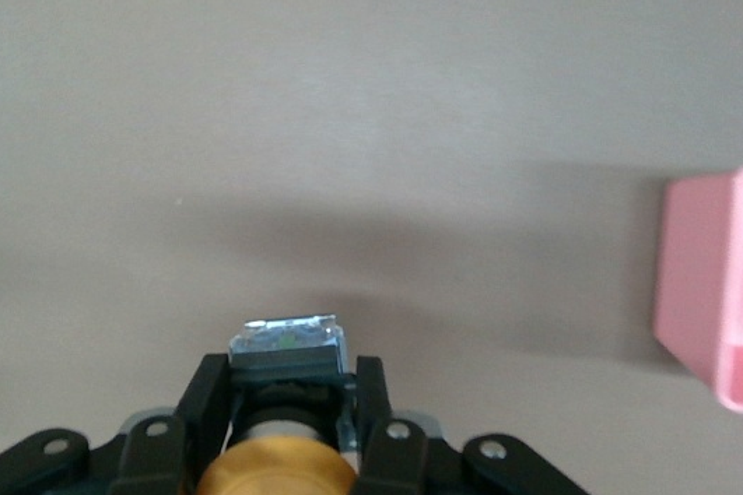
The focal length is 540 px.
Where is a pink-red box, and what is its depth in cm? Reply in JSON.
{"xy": [725, 287], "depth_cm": 23.8}
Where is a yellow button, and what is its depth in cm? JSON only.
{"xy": [273, 485], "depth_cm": 11.2}
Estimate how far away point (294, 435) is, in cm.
12.7
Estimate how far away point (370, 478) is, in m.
0.095
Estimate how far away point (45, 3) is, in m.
0.323
